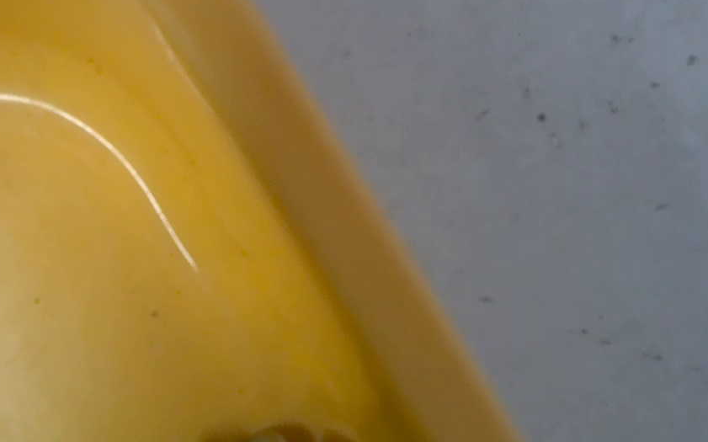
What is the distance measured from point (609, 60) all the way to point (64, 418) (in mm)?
119

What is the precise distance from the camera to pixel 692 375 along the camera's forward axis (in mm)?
128

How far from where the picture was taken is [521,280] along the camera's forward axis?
0.117 meters

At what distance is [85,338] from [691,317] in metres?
0.116

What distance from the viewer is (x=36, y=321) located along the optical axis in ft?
0.297

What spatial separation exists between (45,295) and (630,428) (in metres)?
0.113

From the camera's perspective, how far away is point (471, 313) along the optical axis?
4.52 inches

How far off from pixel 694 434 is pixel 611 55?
0.071 metres

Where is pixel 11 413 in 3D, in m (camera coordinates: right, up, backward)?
(-0.059, -0.031, -0.091)

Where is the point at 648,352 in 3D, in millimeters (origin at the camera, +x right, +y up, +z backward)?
(55, -23, -125)

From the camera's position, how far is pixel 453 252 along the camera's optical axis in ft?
0.371

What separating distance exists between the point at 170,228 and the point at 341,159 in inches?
1.31

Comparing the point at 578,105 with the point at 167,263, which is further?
the point at 578,105

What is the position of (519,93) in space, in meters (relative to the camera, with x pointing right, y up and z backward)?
(0.030, 0.023, -0.114)

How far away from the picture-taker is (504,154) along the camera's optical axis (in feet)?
0.375

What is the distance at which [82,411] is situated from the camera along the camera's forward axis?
0.094m

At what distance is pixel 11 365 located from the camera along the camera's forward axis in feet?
0.296

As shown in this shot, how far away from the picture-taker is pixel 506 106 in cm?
11.4

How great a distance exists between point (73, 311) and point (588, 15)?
10.9 centimetres
